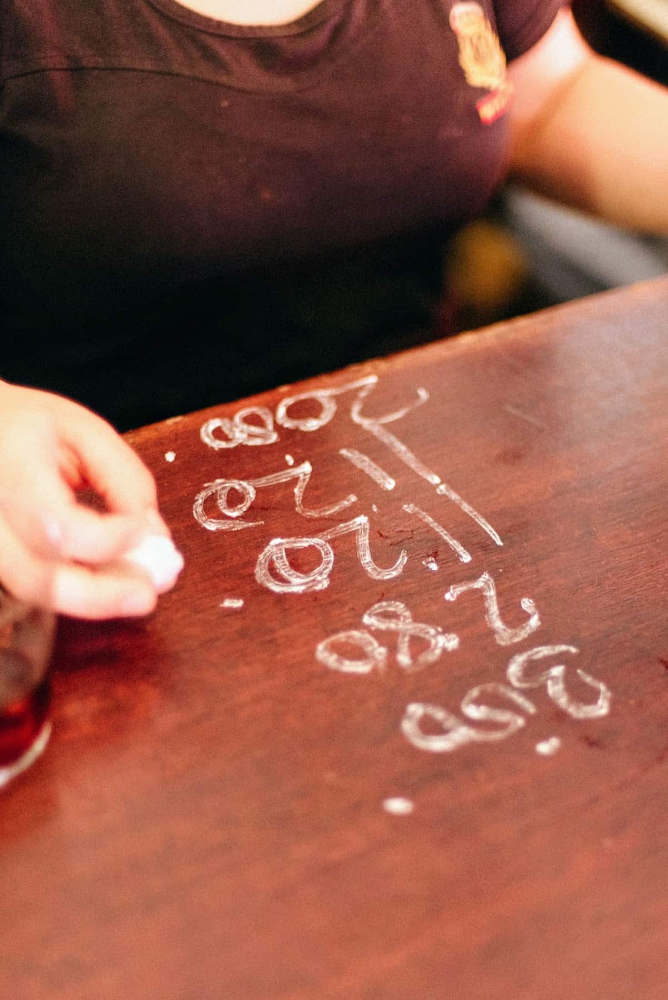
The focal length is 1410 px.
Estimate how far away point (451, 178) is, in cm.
83.5
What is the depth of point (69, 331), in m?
0.811
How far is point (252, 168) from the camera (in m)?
0.766
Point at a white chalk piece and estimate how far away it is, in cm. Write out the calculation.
Location: (157, 560)
Endpoints: (140, 542), (175, 581)
Size in pixels = sqrt((175 - 140)**2 + (581 - 542)**2) = 52 px
Actual size ~ 2.1 cm
Depth = focal length * actual size / size in pixels = 1410 * 2.1 / 52 = 56.9 cm
